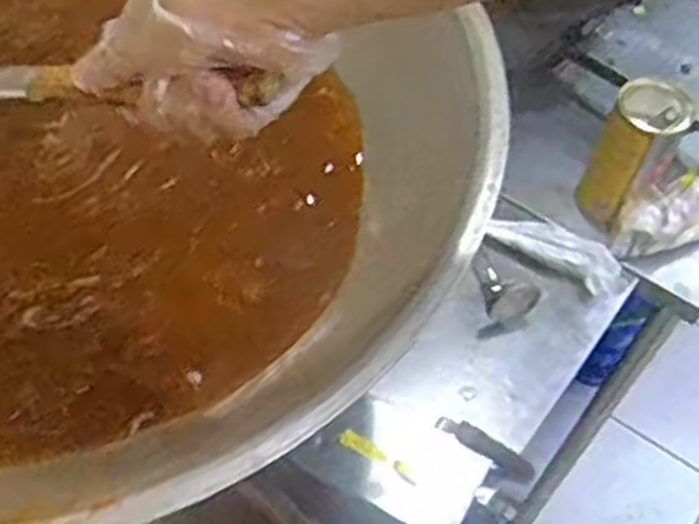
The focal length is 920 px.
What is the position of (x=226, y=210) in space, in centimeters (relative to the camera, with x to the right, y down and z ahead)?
(-8.6, -3.6, 64.5)

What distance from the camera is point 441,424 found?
76.0 centimetres

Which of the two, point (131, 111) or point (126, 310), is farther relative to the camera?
point (126, 310)

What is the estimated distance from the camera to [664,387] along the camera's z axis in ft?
6.066

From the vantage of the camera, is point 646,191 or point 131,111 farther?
point 646,191

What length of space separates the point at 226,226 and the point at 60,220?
0.117 metres

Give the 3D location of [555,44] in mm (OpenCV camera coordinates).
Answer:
(227, -238, 1029)

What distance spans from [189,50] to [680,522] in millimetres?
1488

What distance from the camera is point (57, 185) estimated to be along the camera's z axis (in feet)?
2.167

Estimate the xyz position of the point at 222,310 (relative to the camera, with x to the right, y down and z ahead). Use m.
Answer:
(-0.088, 0.034, 0.628)

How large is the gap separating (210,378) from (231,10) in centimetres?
25.0

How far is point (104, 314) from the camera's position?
0.617 m

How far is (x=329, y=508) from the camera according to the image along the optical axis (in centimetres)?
74.5

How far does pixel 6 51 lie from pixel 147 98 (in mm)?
305

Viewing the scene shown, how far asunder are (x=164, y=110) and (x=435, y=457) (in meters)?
0.408

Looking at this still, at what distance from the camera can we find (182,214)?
64.3cm

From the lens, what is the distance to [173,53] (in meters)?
0.450

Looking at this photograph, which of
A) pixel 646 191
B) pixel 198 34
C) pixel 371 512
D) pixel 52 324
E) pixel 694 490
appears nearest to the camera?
pixel 198 34

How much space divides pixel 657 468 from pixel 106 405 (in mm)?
1343

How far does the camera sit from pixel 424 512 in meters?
0.716

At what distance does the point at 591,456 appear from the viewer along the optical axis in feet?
5.431

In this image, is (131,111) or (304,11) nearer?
(304,11)

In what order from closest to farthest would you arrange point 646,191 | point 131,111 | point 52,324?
point 131,111 → point 52,324 → point 646,191
